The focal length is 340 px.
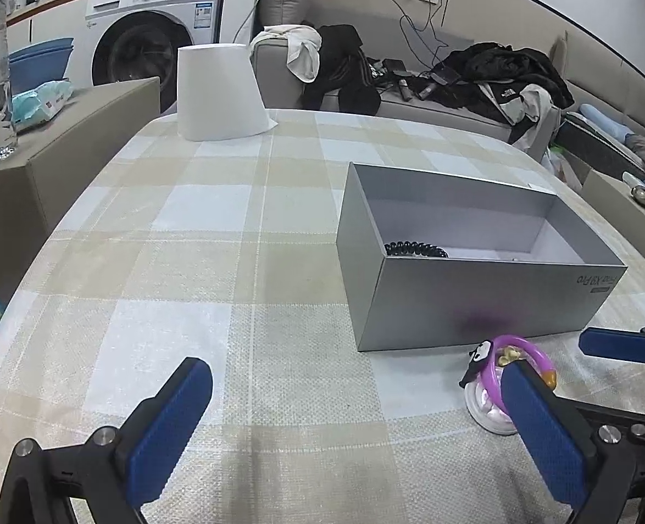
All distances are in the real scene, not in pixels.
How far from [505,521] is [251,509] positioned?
0.359 feet

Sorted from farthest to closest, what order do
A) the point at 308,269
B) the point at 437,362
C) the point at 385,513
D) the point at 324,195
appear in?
the point at 324,195, the point at 308,269, the point at 437,362, the point at 385,513

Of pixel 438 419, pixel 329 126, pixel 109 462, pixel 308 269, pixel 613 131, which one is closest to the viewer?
pixel 109 462

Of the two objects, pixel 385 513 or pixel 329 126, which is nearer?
pixel 385 513

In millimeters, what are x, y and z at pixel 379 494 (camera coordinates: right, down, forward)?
(22, 96, 115)

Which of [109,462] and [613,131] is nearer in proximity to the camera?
[109,462]

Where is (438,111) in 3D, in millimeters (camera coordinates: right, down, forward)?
(439, -591, 1169)

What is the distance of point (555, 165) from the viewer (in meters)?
1.368

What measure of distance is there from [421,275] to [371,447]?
0.080m

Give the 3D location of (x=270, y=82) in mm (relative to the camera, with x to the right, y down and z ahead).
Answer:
(-191, -619, 1050)

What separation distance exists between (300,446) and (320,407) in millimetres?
22

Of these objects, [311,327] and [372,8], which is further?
[372,8]

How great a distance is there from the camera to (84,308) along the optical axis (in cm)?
17.0

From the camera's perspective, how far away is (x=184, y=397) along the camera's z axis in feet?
0.296

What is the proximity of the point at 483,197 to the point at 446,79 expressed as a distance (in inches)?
50.94

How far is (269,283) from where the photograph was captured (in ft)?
0.679

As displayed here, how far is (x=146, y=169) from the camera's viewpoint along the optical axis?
315 millimetres

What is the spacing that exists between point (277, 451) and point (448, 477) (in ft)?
0.250

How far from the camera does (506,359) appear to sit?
0.154 meters

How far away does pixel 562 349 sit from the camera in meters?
0.183

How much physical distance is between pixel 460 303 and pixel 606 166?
6.739 ft

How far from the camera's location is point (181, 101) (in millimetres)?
363

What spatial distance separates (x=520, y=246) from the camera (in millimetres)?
262
